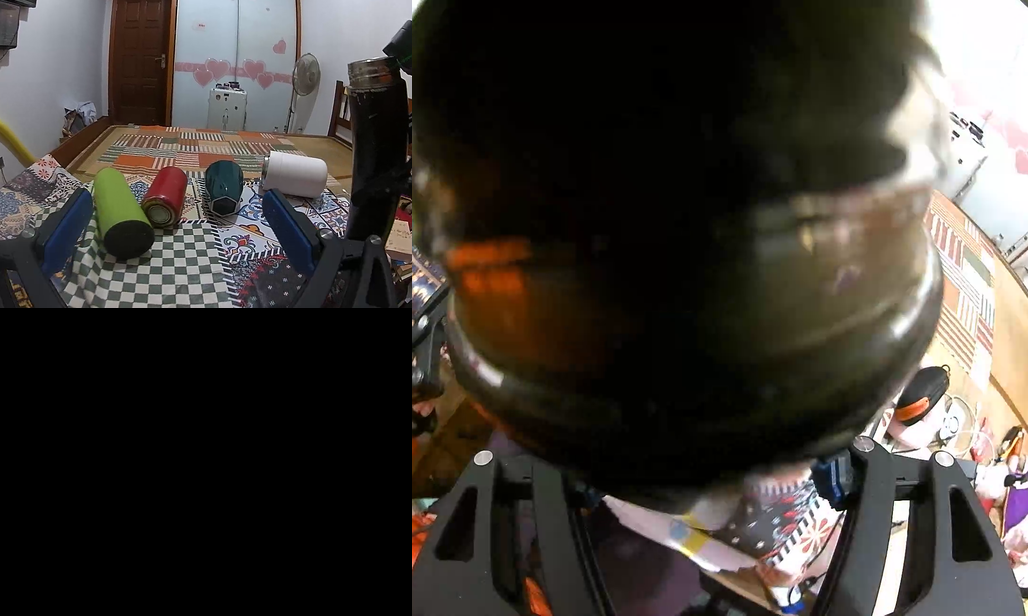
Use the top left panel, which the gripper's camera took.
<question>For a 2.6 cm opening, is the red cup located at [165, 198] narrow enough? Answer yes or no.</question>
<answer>no</answer>
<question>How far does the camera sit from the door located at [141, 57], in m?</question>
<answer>approx. 2.699 m</answer>
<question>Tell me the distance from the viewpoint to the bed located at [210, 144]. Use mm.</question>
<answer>approx. 1202 mm</answer>
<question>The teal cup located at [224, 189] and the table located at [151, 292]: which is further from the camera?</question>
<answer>the teal cup</answer>
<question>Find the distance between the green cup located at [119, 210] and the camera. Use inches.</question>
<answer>approx. 9.0 in</answer>
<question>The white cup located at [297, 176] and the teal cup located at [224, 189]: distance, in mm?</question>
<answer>approx. 158 mm</answer>
